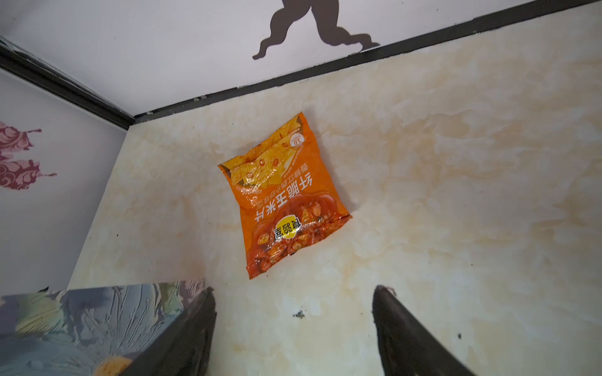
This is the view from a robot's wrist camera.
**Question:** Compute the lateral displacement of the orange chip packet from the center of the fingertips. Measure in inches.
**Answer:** Best guess: 0.3 inches left.

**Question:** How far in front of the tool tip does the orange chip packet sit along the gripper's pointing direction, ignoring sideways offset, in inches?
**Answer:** About 6.2 inches.

